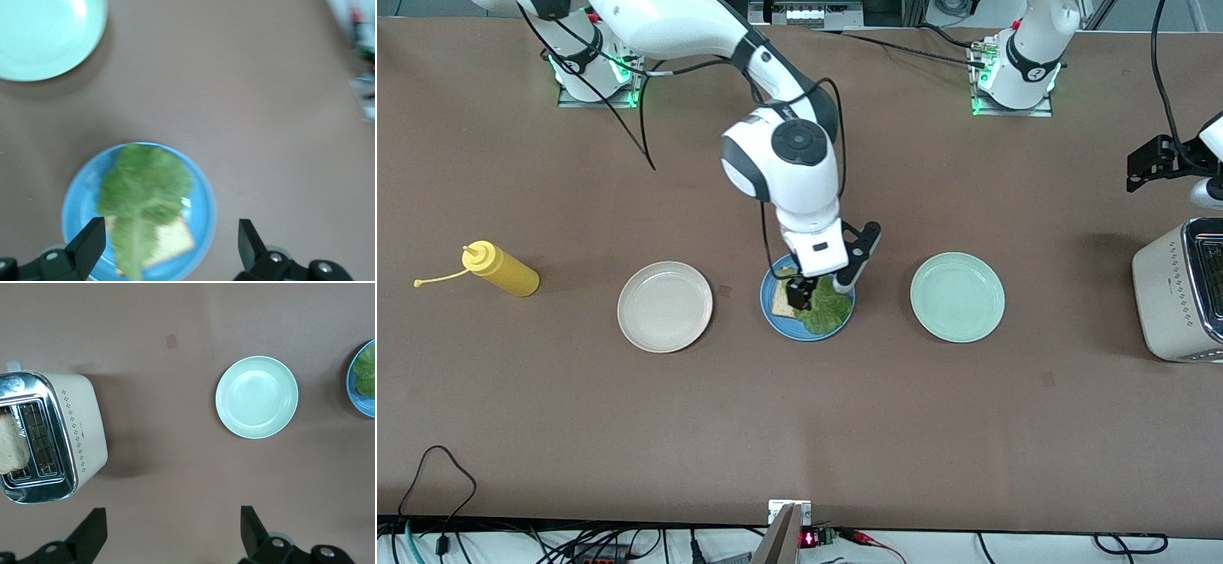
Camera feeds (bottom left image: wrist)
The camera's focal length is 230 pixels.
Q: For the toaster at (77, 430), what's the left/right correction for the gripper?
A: 0.214 m left or so.
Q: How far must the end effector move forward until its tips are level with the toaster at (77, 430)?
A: I'd say 0.290 m.
